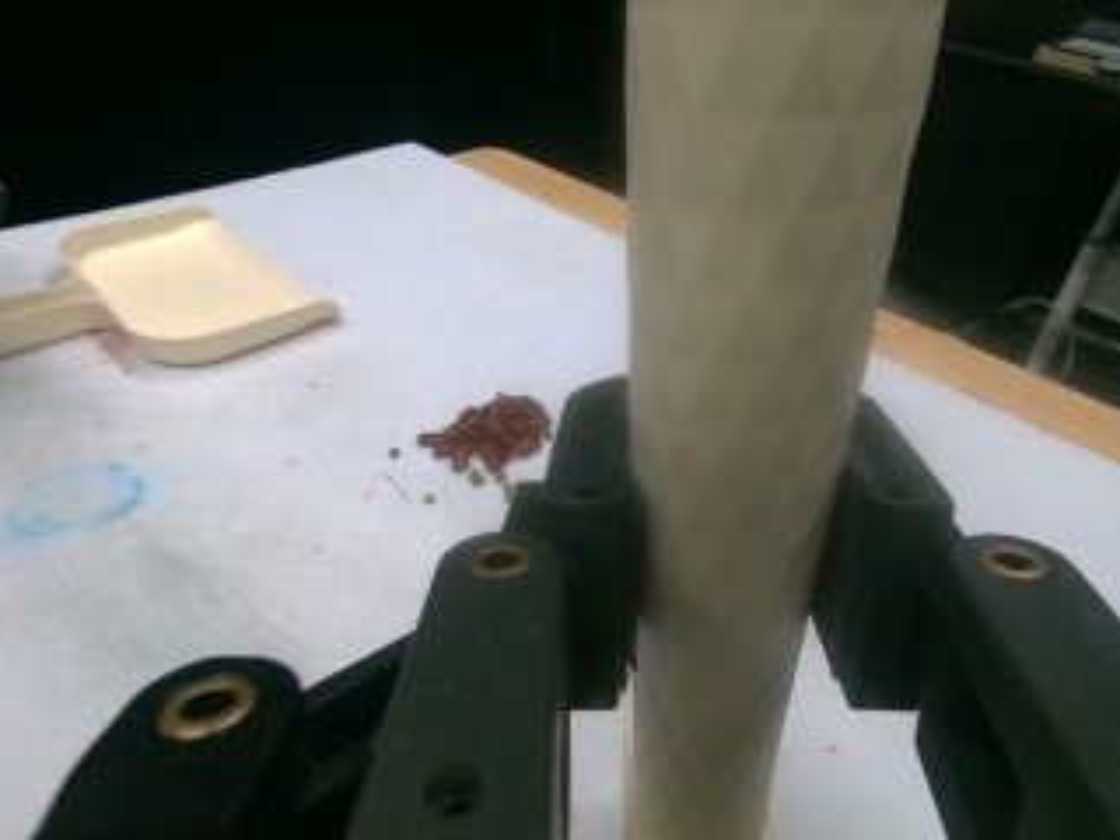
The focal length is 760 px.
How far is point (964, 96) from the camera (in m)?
1.68
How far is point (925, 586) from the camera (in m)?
0.08
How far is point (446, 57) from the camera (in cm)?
141.4
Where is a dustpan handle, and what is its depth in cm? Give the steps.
Pixel: (19, 323)
Opposite edges: (3, 299), (17, 353)
Span in pixels = sqrt((17 - 3)**2 + (353 - 299)**2) = 56 px
Real span ~ 3.1 cm
Depth = focal length * real span / span in pixels = 760 * 3.1 / 56 = 42.1 cm
